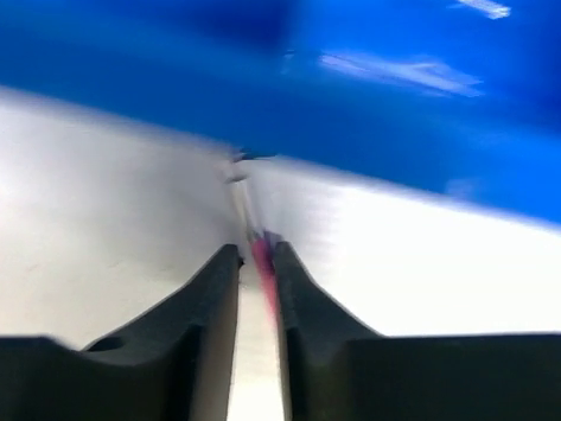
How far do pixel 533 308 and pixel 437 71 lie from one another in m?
0.087

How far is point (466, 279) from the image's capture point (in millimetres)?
153

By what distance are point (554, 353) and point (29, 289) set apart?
0.537 ft

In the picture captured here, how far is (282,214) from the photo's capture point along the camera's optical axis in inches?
5.75

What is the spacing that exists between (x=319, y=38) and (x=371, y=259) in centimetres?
7.0

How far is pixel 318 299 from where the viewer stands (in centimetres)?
9.7

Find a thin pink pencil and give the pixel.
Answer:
(265, 257)

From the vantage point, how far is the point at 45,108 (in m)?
0.135

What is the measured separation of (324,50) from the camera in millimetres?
125

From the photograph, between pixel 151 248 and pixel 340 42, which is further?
pixel 151 248

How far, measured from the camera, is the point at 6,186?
14.5cm

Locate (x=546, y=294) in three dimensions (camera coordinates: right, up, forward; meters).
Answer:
(0.087, -0.028, 0.155)

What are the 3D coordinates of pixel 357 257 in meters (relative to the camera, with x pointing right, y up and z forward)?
(0.025, -0.015, 0.151)

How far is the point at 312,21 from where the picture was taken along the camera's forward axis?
0.402 feet

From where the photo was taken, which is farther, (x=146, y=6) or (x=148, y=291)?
(x=148, y=291)

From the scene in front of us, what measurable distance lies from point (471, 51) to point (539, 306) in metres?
0.088

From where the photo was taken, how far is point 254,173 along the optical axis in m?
0.141

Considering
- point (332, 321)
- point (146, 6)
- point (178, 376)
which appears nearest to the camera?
point (178, 376)
